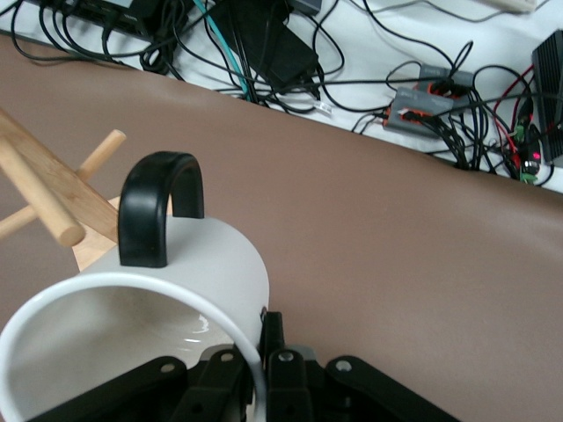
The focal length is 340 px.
(1) Is the spot at (21, 304) set back farther from the camera than the cup @ (199, 278)?
Solution: yes
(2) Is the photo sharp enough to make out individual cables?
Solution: Yes, fairly sharp
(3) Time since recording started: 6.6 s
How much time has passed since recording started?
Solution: 6.6 seconds have passed since recording started.
(4) What's the depth of the spot at (124, 383) in this frame, in cm? A rough figure will do. Just the number.
Solution: 10
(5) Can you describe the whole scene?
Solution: A black gripper at the bottom of the view is at the rim of a white mug with a black handle, above a plain brown surface. A wooden stand with pegs is on the left. Along the top, many tangled cables and several small electronic boxes lie on a white surface.
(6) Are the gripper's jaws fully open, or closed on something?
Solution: Closed on something
